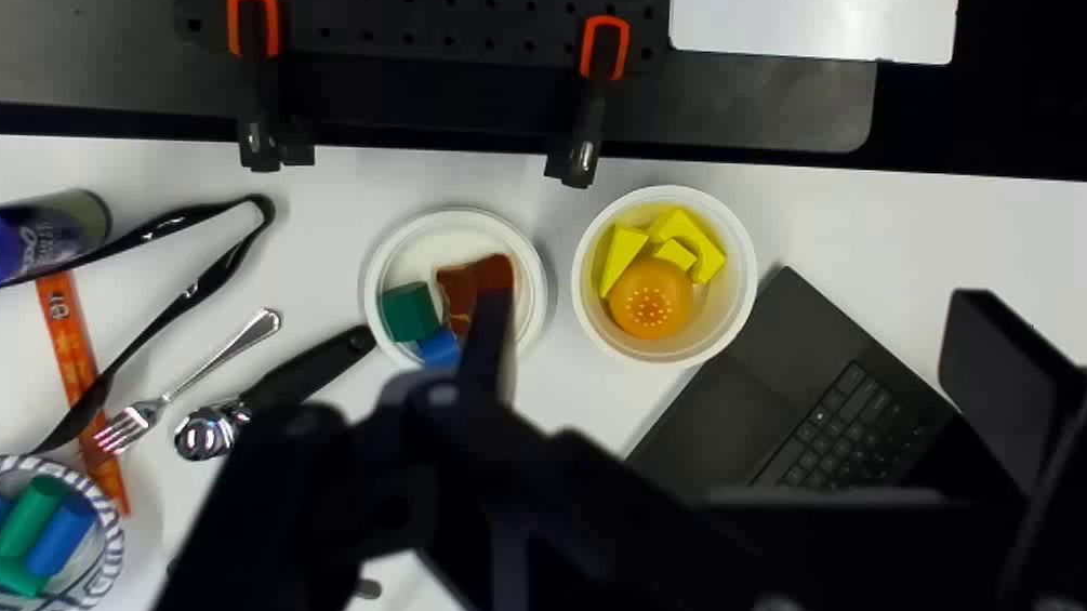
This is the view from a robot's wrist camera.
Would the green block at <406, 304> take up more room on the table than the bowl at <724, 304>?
no

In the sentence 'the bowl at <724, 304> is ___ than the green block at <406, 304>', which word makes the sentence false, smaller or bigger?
smaller

